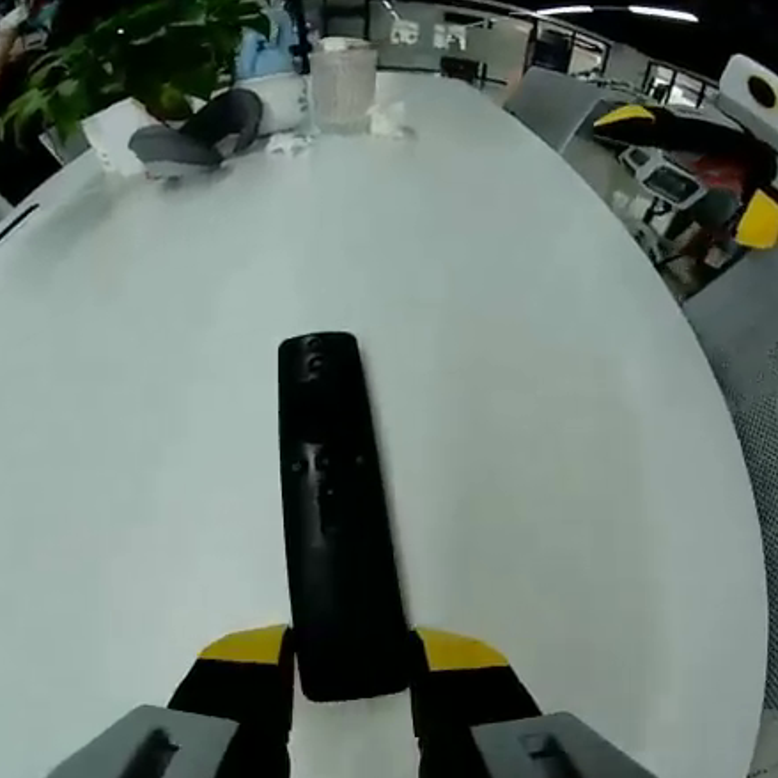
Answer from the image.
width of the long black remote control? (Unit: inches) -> 1.4
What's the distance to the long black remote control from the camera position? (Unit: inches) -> 4.2
